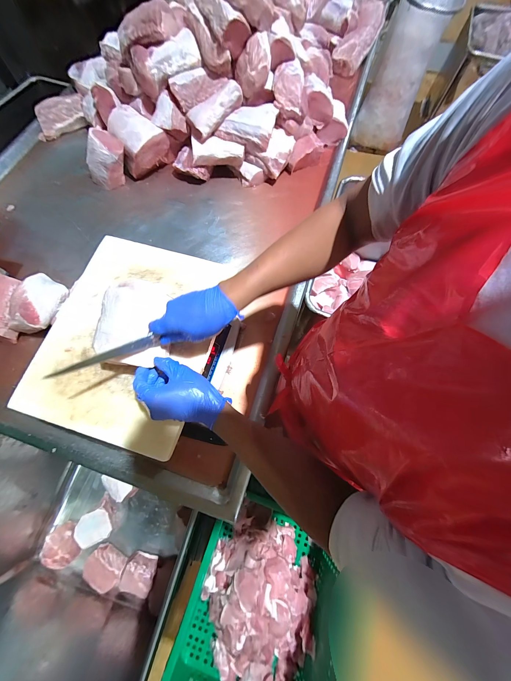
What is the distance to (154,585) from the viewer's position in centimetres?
94.1

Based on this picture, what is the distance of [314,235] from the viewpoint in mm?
348

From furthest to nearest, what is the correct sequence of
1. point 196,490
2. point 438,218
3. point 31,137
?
point 31,137 → point 196,490 → point 438,218

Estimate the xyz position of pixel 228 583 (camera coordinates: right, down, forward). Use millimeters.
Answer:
(-77, 682, 671)

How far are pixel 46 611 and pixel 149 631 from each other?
385mm

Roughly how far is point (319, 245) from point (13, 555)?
5.169 ft

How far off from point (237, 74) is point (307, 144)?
28.1 centimetres

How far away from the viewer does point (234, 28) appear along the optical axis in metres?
0.65

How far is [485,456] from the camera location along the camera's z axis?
125mm

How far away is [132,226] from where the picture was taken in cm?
77.3

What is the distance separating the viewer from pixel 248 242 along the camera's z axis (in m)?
0.75

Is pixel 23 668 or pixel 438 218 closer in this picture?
pixel 438 218

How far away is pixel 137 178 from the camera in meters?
0.84

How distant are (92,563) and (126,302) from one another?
3.884 feet

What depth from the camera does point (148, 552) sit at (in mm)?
1027

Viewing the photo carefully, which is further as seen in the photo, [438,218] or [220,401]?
[220,401]

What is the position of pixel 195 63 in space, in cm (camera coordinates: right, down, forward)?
(-18.1, -82.9, 71.8)

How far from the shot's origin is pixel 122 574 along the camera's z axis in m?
0.95

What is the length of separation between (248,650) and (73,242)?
4.675 feet

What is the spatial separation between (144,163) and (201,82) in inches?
11.60

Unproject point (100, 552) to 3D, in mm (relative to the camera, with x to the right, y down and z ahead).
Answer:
(-638, 871, 987)

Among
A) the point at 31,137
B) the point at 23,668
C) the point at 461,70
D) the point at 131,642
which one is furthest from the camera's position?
the point at 461,70

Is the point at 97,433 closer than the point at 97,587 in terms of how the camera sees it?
Yes
